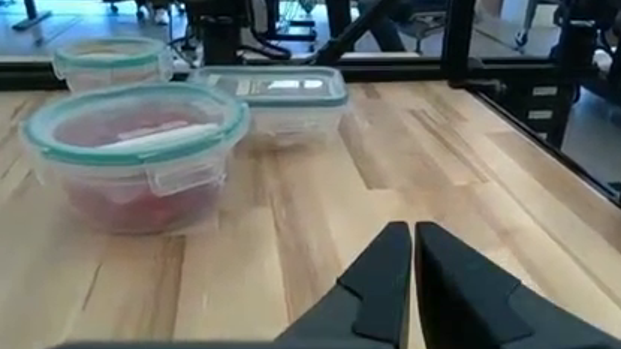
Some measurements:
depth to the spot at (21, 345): 30.2cm
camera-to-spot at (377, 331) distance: 6.0cm
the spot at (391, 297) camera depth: 6.9cm
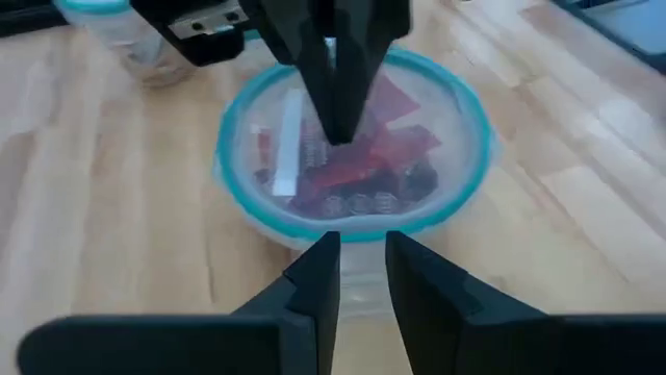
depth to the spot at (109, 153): 33.1cm
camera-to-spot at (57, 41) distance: 48.2cm
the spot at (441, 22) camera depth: 45.7cm
